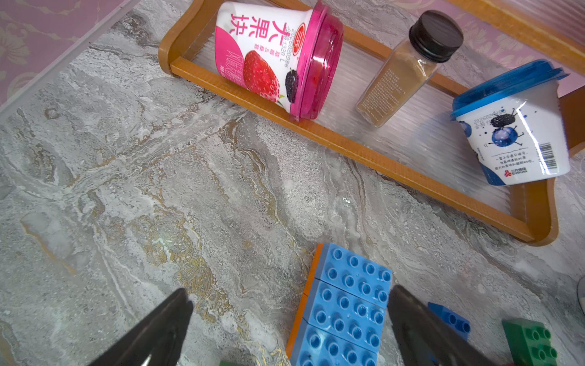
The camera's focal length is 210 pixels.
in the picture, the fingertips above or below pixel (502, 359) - Above.
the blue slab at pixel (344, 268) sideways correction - 48 mm to the right.
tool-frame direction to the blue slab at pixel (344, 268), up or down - Down.
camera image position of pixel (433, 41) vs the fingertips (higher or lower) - Higher.
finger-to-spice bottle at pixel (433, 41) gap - 210 mm.
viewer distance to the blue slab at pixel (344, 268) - 181 mm.
